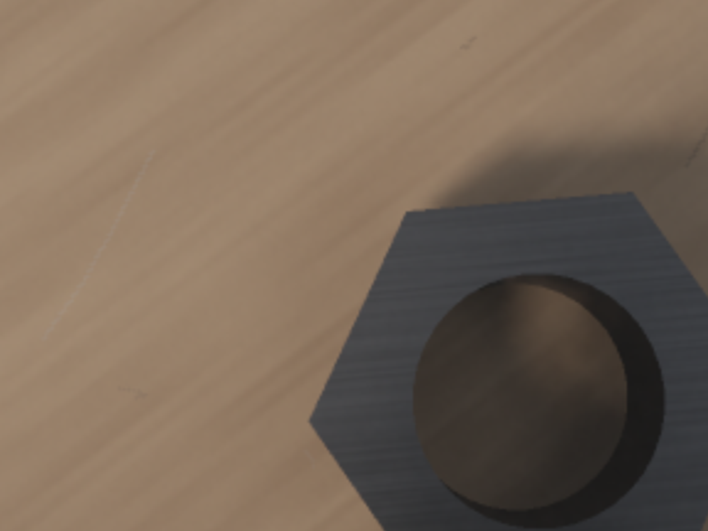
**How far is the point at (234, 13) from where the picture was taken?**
Around 178 mm

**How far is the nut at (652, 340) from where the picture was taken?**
Around 156 mm

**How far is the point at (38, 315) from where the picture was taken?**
Around 176 mm

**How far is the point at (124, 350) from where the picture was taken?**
Around 176 mm

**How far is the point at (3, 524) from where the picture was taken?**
Around 175 mm

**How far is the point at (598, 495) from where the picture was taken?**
Around 165 mm

